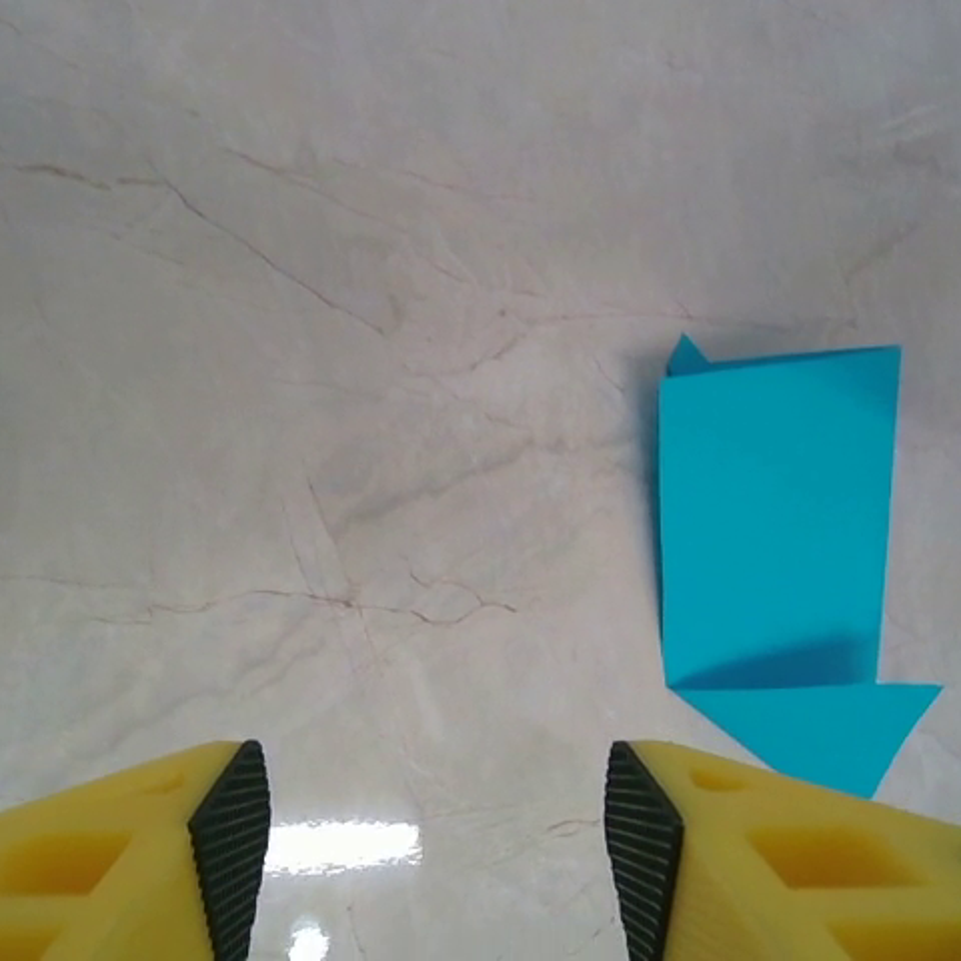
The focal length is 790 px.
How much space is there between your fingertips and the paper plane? around 20.5 cm
